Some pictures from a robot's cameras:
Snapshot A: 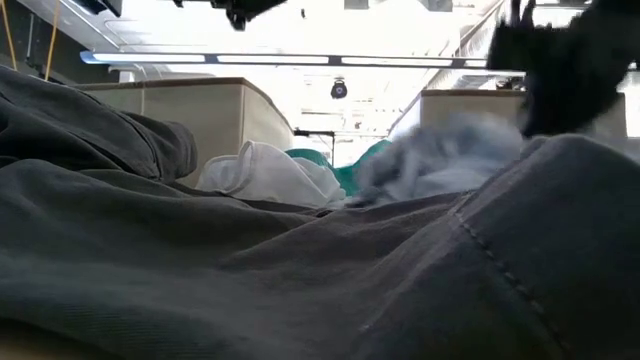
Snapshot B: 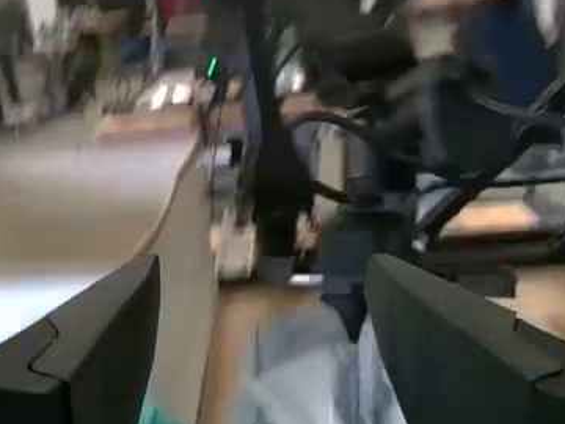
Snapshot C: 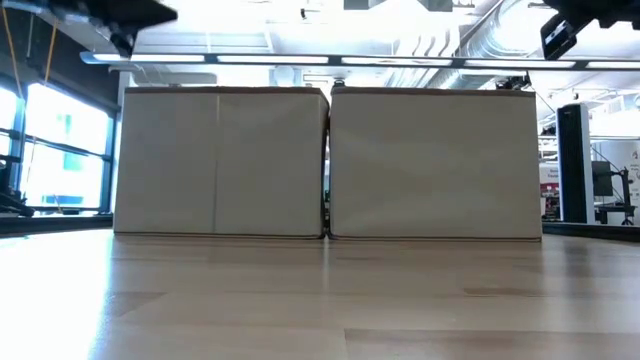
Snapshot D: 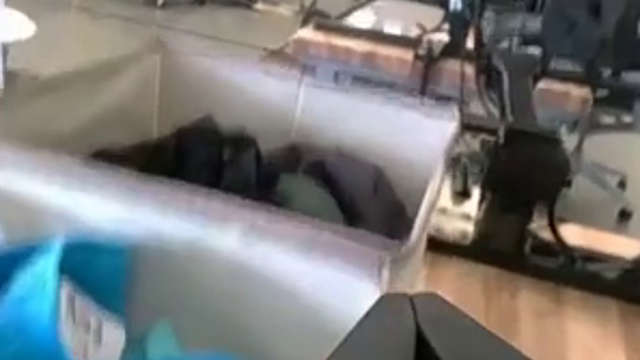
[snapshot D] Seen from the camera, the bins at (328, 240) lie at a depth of 33.6 centimeters.
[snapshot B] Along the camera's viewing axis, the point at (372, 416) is 37.7 centimeters out.
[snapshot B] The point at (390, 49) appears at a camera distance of 38.0 centimeters.
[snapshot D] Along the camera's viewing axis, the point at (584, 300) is 75.5 centimeters out.
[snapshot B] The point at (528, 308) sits 58.3 centimeters from the camera.
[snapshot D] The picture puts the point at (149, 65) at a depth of 64.6 centimeters.
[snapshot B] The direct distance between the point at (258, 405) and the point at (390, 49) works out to 29.1 centimeters.
